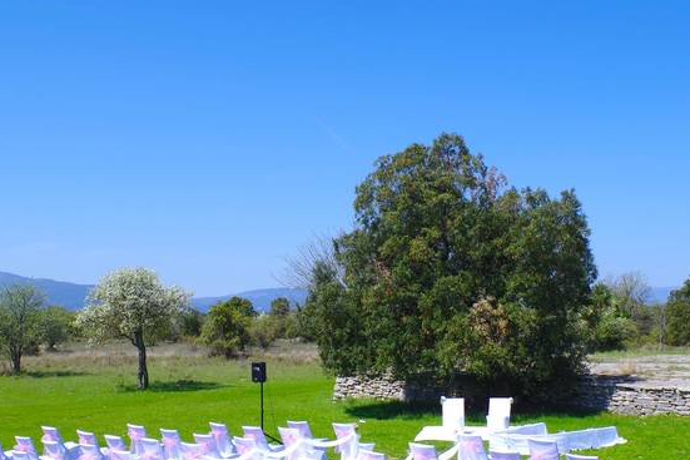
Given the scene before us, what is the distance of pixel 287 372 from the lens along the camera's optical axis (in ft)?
127

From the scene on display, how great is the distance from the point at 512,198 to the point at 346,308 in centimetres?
548

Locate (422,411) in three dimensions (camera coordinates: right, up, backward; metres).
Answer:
(2.16, -5.04, -23.33)

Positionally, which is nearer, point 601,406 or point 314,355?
point 601,406

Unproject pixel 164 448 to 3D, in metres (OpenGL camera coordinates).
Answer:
(-3.00, -3.63, -14.09)

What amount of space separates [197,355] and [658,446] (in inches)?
1657

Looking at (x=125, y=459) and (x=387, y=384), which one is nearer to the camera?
(x=125, y=459)

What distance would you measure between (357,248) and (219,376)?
55.1 feet

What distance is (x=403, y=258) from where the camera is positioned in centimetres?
2254

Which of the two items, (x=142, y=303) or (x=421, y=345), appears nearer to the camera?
(x=421, y=345)

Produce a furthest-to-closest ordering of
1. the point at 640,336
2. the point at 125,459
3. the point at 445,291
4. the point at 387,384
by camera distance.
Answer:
the point at 640,336 → the point at 387,384 → the point at 445,291 → the point at 125,459

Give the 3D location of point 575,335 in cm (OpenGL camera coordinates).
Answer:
(609, -278, -2220)

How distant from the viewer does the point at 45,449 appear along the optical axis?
13.6 metres

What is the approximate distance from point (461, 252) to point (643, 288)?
57.9 m

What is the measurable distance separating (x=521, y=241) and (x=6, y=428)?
14120 millimetres

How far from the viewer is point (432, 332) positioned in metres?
22.3

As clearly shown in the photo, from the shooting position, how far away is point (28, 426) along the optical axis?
2225 centimetres

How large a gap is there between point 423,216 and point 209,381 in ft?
54.6

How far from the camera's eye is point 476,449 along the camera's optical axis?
12882 millimetres

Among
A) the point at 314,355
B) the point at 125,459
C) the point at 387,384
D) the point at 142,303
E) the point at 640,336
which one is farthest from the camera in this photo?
the point at 640,336

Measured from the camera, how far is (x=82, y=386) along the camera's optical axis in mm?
35694

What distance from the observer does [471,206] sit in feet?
74.9

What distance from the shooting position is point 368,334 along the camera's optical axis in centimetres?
2285
